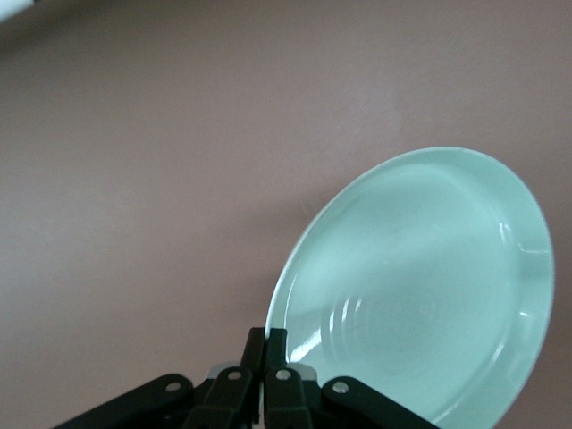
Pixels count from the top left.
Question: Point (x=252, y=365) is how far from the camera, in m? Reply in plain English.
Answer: In camera coordinates, point (x=252, y=365) has a depth of 0.127 m.

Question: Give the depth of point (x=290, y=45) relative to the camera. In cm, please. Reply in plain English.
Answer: Along the camera's viewing axis, point (x=290, y=45) is 30.1 cm out.

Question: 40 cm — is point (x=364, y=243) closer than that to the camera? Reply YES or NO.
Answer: YES

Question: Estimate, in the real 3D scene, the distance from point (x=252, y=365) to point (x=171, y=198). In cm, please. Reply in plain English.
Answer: The real-world distance between point (x=252, y=365) and point (x=171, y=198) is approximately 26.1 cm.

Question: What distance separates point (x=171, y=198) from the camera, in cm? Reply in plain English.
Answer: From the lens, point (x=171, y=198) is about 35.3 cm away.

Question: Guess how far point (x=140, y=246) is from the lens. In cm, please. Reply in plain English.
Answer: Point (x=140, y=246) sits 37.1 cm from the camera.

